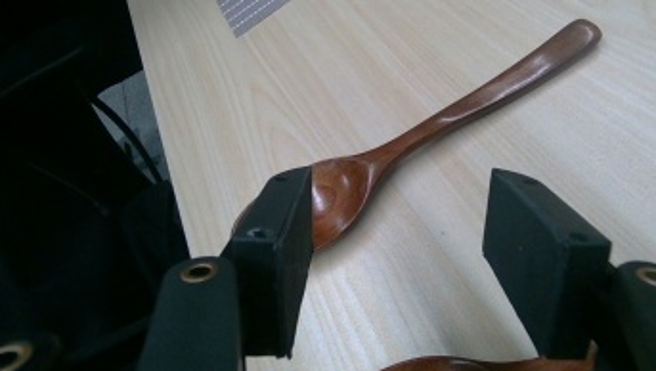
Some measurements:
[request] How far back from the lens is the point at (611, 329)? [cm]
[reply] around 6.3 cm
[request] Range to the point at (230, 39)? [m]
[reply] around 0.297 m
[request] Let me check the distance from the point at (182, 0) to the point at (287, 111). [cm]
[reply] around 19.6 cm
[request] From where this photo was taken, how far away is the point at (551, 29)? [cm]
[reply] around 18.5 cm
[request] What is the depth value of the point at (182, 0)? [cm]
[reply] around 35.7 cm
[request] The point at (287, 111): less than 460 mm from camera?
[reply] yes
